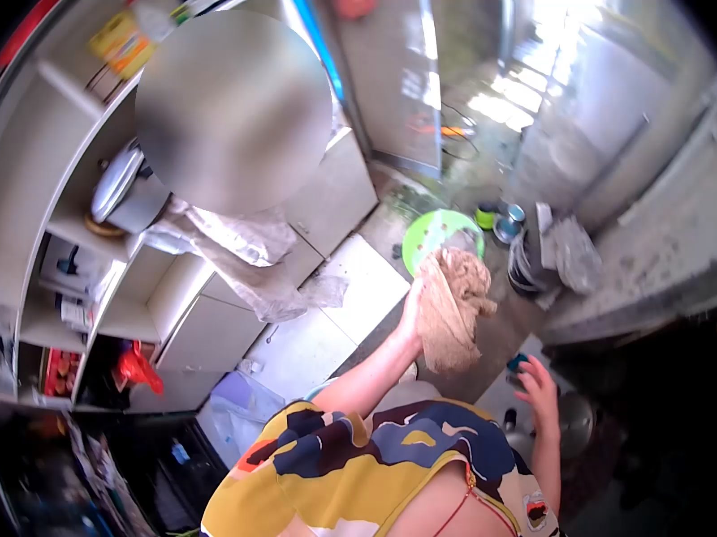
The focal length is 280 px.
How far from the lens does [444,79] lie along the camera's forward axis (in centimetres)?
184.6

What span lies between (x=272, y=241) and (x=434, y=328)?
78.4cm

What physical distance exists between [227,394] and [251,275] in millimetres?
1029

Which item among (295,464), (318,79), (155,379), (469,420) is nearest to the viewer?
(295,464)

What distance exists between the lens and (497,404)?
109.4 centimetres

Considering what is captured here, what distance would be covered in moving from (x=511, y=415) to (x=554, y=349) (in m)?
0.379

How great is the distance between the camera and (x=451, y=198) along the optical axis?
1561 mm

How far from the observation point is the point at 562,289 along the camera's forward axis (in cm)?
115.2

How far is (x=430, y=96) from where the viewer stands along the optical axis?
1046 millimetres

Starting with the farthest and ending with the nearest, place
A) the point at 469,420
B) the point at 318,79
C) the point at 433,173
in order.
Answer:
the point at 433,173 > the point at 318,79 > the point at 469,420

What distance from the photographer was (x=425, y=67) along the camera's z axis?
0.905 meters

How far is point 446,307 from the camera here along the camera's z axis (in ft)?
1.224

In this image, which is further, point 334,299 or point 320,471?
point 334,299

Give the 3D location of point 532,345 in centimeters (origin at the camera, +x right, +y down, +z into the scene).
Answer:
(85.0, 36.3, 111.1)

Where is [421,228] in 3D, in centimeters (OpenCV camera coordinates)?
(24.6, -16.0, 106.2)

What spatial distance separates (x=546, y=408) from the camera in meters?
0.357

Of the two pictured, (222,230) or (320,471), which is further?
(222,230)

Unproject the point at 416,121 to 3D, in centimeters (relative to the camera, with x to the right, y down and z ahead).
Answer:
(40.7, -104.2, 172.2)

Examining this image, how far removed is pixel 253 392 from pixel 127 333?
889 millimetres

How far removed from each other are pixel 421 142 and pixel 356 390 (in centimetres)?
141.4

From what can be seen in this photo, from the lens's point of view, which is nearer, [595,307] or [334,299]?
[595,307]

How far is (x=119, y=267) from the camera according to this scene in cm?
68.7

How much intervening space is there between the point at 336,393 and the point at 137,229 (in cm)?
78.9
